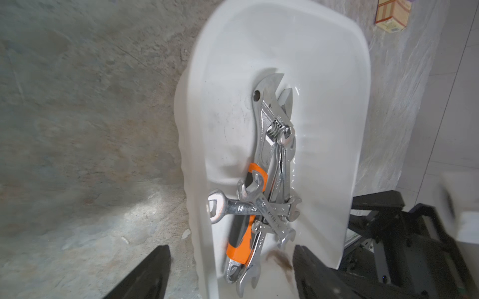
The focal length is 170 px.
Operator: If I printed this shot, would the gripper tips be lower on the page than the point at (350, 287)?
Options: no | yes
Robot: no
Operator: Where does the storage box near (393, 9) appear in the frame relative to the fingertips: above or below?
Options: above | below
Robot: above
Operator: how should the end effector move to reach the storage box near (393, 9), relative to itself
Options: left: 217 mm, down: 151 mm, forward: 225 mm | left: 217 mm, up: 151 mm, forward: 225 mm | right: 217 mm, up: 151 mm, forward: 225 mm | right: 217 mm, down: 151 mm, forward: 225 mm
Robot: right: 217 mm, up: 151 mm, forward: 225 mm
